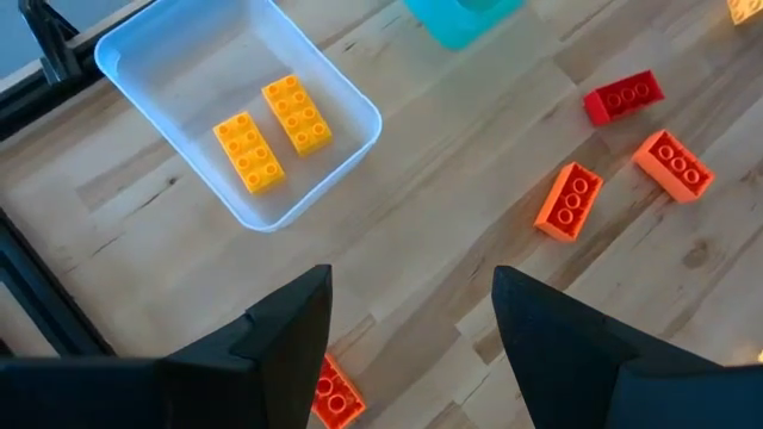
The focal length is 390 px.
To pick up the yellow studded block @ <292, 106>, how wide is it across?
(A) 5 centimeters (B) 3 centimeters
B
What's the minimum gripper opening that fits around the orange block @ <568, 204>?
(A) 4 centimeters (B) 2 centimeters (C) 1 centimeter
A
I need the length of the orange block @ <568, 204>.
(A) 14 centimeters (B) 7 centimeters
B
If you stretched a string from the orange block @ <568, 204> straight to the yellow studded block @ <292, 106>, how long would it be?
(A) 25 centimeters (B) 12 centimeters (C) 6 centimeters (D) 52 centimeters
A
